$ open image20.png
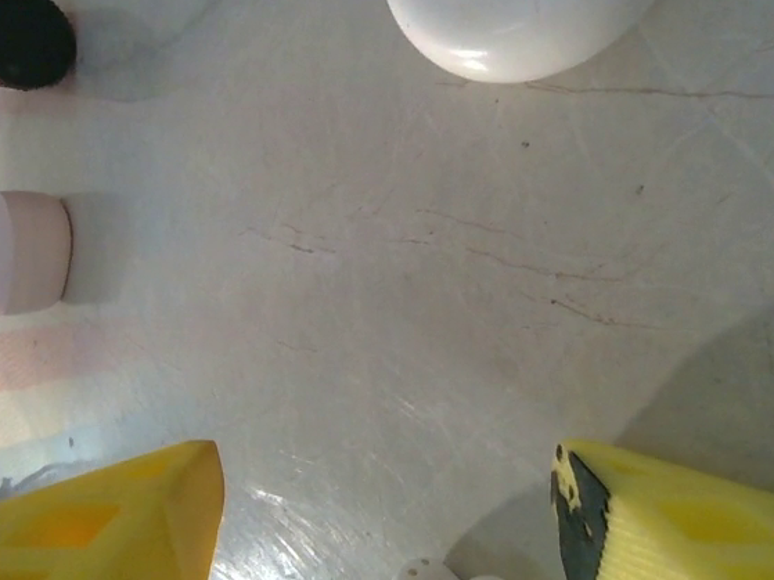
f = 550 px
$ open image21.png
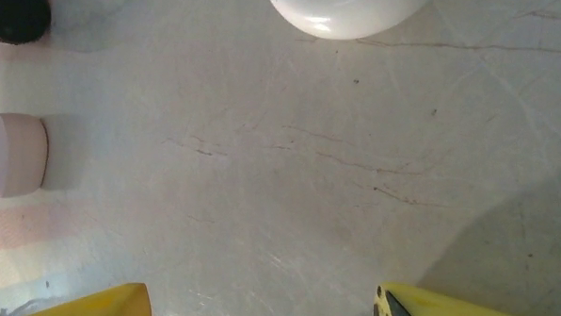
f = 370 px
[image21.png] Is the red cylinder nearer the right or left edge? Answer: left
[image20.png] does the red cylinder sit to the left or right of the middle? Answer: left
